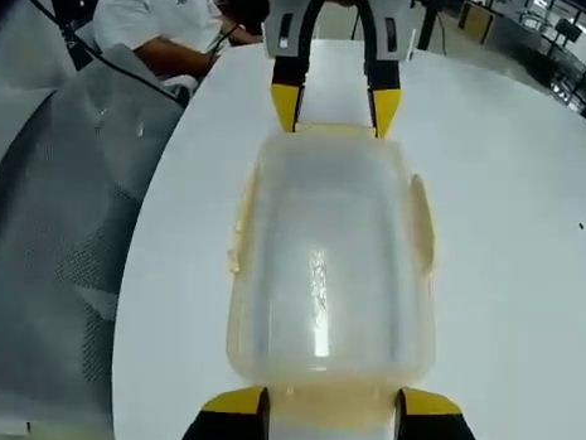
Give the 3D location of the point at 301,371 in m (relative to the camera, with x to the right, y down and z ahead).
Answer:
(0.004, 0.097, 0.152)

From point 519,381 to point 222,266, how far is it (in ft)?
0.962

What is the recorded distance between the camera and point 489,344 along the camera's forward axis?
6.42 inches

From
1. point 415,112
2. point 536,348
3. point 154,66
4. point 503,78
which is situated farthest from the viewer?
point 154,66

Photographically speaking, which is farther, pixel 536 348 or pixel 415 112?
pixel 415 112

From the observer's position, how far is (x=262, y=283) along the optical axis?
0.207 m

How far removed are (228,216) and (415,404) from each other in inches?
8.60

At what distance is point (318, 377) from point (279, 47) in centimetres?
22.9

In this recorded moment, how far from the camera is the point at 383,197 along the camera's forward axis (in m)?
0.242

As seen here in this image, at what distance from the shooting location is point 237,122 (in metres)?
0.331

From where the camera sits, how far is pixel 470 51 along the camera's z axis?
239.9cm

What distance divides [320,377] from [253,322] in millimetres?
66

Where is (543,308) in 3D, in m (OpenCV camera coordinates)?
(0.256, 0.081, 0.170)

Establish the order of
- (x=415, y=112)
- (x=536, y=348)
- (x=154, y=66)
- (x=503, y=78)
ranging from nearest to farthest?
(x=536, y=348), (x=415, y=112), (x=503, y=78), (x=154, y=66)

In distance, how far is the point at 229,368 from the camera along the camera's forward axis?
0.577 ft

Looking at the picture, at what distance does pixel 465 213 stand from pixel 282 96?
21.1cm

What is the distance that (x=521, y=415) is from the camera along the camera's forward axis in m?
0.119

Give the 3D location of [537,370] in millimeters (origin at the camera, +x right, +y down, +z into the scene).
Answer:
(228, 134, 139)

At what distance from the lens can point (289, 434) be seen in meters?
0.146

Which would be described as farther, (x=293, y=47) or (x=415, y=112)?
(x=415, y=112)

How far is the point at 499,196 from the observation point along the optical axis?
247 mm

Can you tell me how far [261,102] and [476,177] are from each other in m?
0.301

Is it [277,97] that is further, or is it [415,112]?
[415,112]
